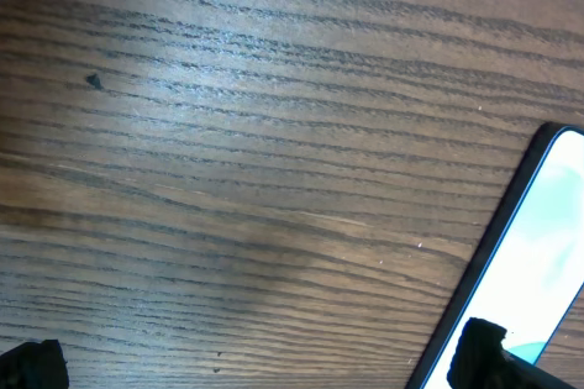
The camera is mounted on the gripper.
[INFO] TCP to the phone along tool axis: 4 inches
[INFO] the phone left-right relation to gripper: right
